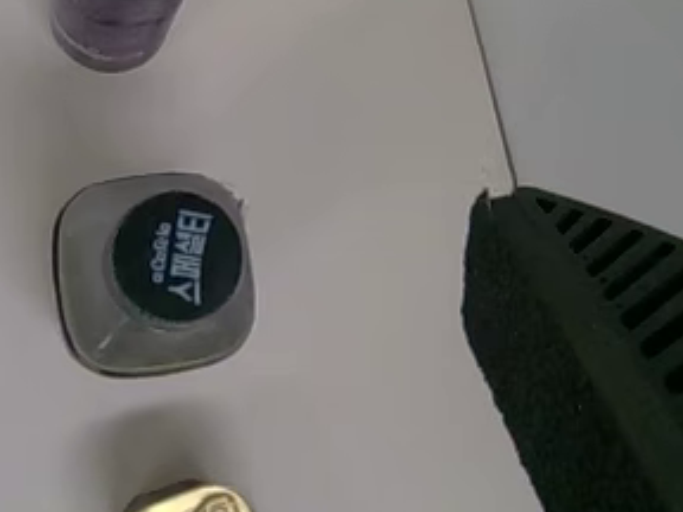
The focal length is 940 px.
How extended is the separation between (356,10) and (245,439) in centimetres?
22.0

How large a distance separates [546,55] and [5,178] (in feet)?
0.850

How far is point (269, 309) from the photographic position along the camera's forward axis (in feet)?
1.449

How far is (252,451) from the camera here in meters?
0.432

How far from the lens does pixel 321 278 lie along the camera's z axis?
452mm

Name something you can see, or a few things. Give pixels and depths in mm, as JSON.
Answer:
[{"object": "bottle", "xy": [155, 273], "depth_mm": 263}]

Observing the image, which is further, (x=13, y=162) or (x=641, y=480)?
(x=13, y=162)

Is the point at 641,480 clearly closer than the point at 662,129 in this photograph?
Yes

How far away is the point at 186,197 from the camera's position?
0.882ft

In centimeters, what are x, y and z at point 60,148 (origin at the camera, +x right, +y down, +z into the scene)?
(-13.0, -4.9, 41.8)

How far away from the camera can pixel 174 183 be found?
0.288 metres

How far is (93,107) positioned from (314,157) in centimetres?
11.0

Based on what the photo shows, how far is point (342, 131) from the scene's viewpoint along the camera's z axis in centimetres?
46.4

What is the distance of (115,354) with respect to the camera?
297mm

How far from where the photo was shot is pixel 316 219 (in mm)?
454

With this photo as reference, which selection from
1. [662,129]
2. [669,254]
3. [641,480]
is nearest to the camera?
[641,480]

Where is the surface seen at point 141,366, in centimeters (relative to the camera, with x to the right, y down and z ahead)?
(-6.5, 3.6, 30.2)

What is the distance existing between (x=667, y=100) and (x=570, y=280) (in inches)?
12.44
